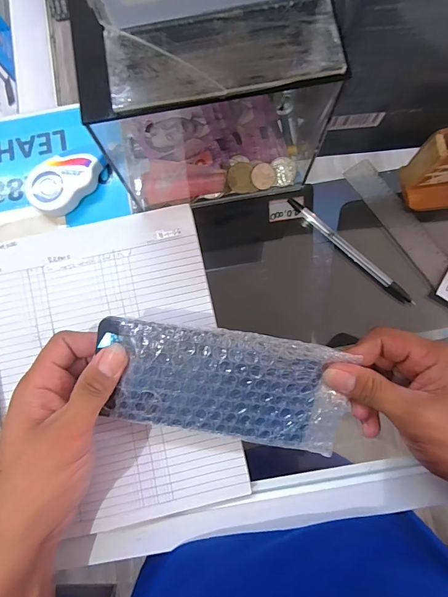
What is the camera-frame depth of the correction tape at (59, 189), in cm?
32.3
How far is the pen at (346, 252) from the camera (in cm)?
31.4
